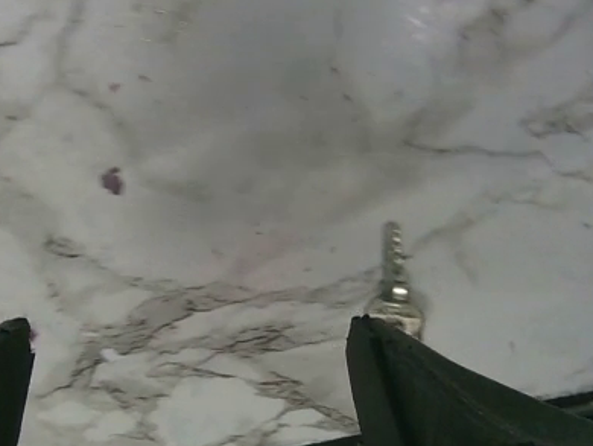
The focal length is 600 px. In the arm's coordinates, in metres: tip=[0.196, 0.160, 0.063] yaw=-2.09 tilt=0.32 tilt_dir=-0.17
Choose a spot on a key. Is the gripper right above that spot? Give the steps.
Key: pixel (391, 305)
Going straight down, the gripper lands at: (216, 228)
Offset right in the picture ≈ 0.060 m
Offset up in the picture ≈ -0.028 m
Picture right, in the arm's axes = (cos(yaw), sin(yaw)) = (cos(-2.09), sin(-2.09)) = (-0.496, -0.868)
Picture up, in the arm's axes = (-sin(yaw), cos(yaw)) = (0.868, -0.496)
Move = offset right · picture right + offset up · picture up = 0.060 · (-0.496, -0.868) + (-0.028) · (0.868, -0.496) = (-0.054, -0.038) m
New position = tip + move = (0.196, 0.160) + (-0.054, -0.038) = (0.142, 0.122) m
Length of the move = √((-0.054)² + (-0.038)²) = 0.066 m
Lined up (within 0.02 m)? 0.066 ≥ 0.02, so no
